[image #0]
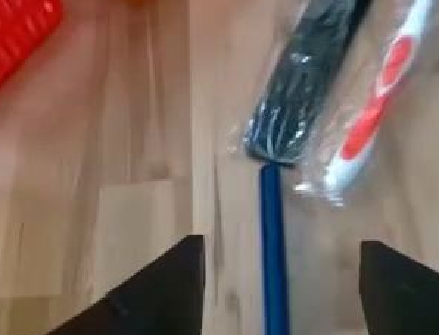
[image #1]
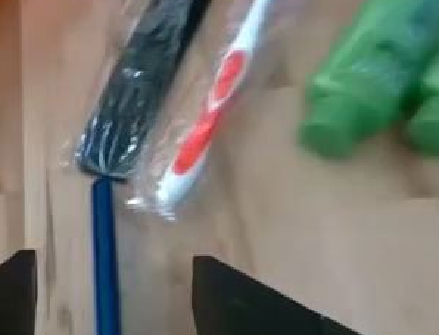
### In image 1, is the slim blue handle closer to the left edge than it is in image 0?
Yes.

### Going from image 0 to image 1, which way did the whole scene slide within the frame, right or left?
Left.

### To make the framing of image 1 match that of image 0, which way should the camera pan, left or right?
Left.

